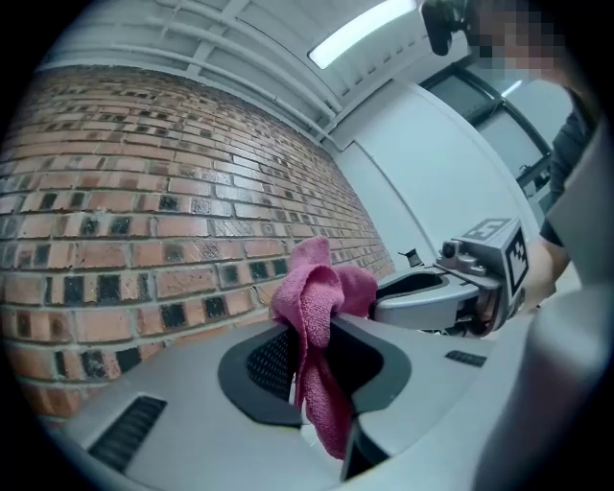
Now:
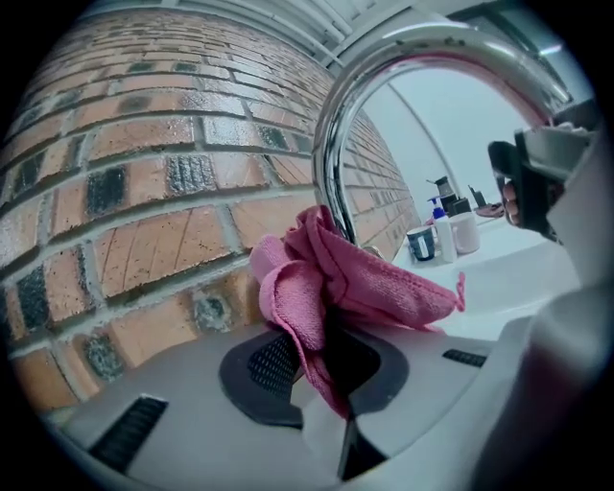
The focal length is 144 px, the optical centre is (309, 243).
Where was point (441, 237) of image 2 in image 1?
hidden
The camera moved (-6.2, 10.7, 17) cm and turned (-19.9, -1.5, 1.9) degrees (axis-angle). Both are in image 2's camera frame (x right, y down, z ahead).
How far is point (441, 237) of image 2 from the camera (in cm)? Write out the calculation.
Same point in image 1: hidden, so can't triangulate
Estimated depth ≈ 29.1 cm
